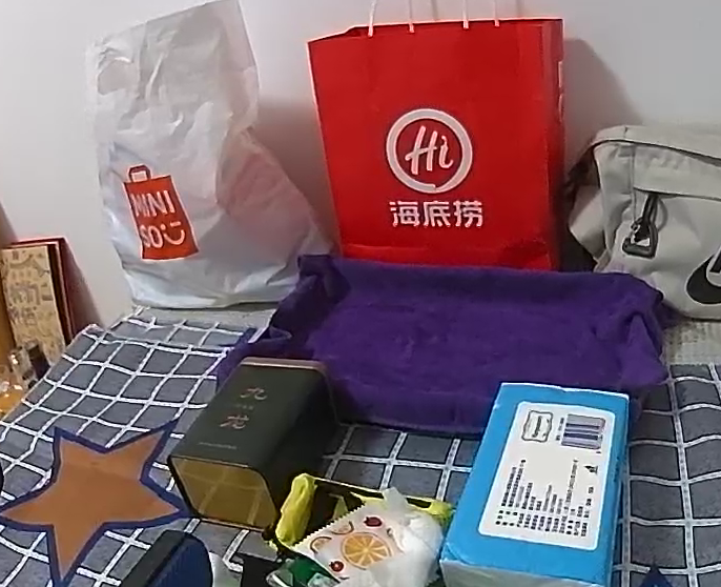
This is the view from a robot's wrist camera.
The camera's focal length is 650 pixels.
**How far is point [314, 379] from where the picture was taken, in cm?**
47.2

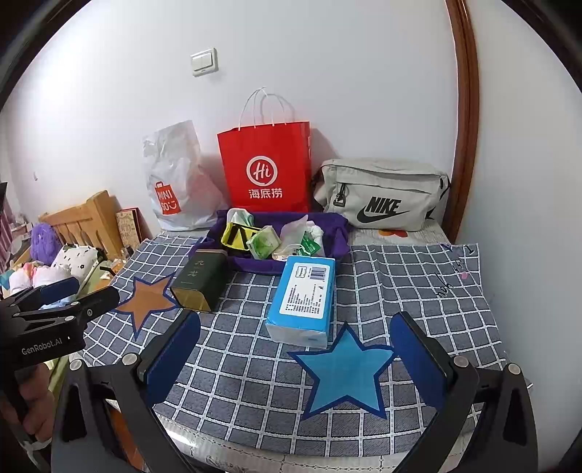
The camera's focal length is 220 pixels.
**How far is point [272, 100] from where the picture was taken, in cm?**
54.9

